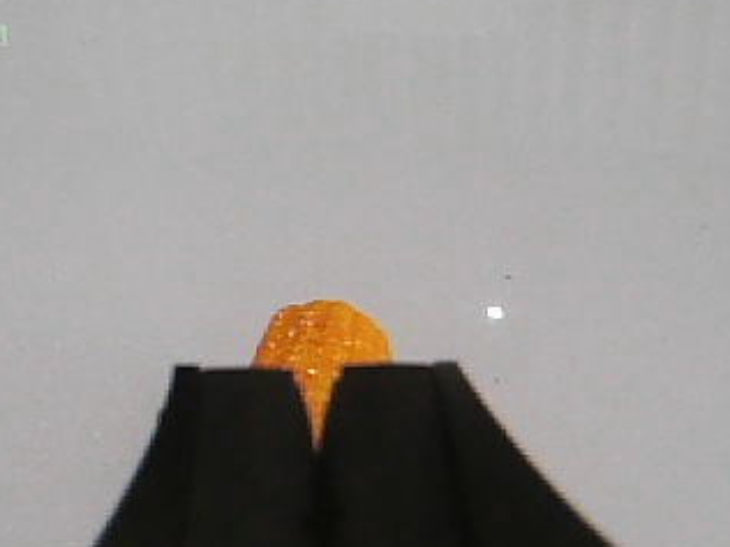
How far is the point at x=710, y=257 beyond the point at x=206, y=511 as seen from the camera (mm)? 376
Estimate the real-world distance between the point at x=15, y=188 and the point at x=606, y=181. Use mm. 270
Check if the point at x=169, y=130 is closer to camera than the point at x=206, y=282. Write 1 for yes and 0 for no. 0
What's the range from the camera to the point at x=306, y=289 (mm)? 448
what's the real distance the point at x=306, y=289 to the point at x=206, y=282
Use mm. 40
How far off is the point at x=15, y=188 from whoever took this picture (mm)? 515
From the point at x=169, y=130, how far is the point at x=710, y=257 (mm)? 263
